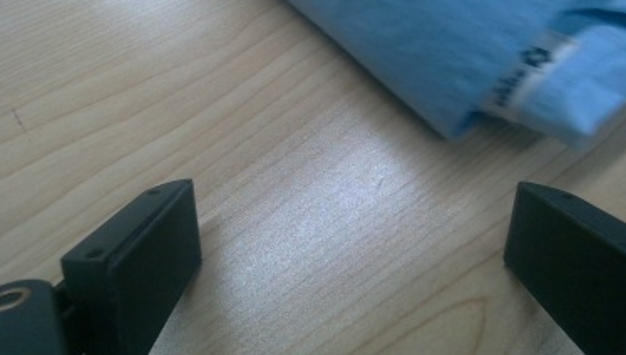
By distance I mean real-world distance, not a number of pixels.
Straight-line distance, point 531,62 to point 496,315: 65mm.
Seen from the camera, point 531,62 lies at a depth of 90mm.
As for point 59,139 and point 476,17, the farther away is point 59,139.
The estimated depth of point 496,315 from the camera is 93mm.
The picture puts point 504,99 at a depth of 95mm.
The distance from the camera to point 67,161 is 117mm.
